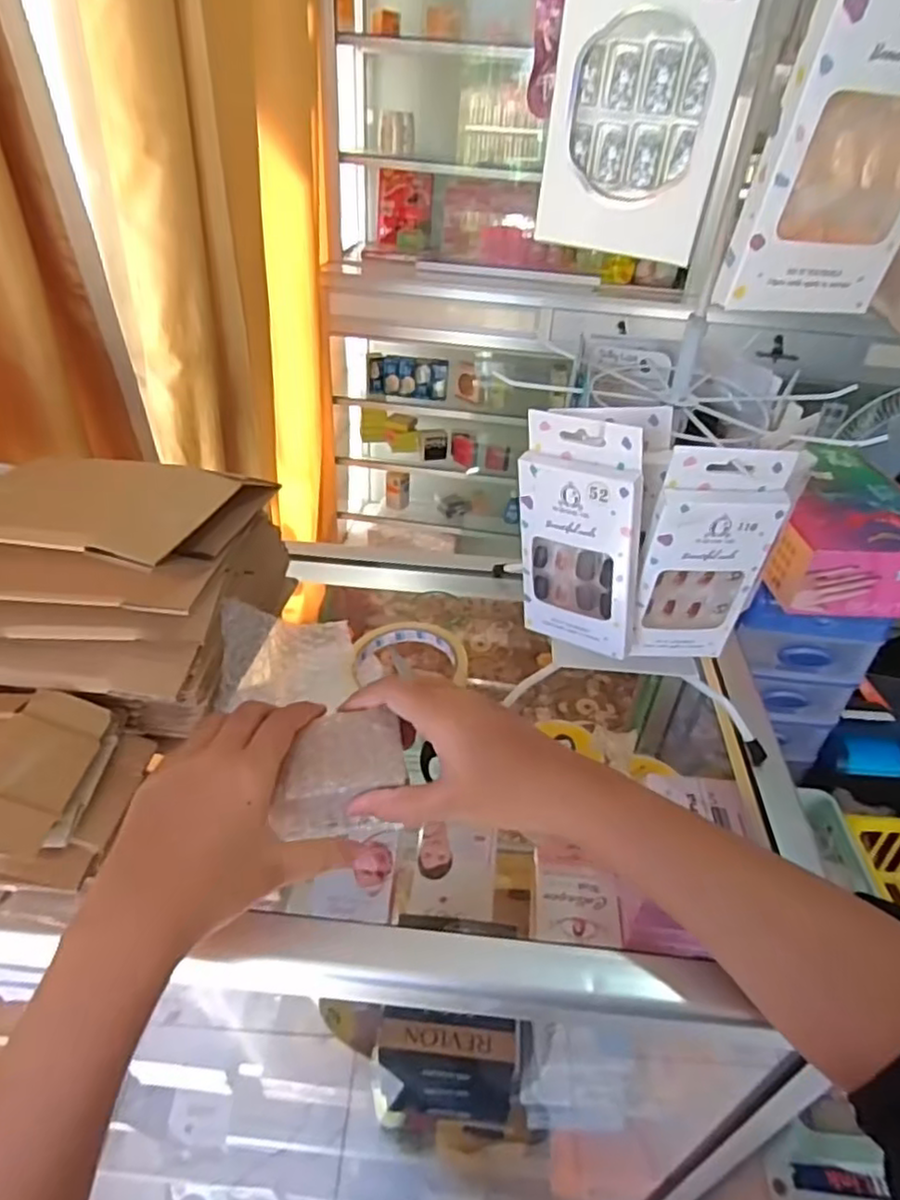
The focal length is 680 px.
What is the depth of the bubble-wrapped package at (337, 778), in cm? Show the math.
Edge pixels: (278, 780), (408, 780)
True span ~ 7.8 cm
Span in pixels = 408 - 278 = 130 px
Distance from the camera = focal length * true span / span in pixels = 680 * 7.8 / 130 = 40.8 cm
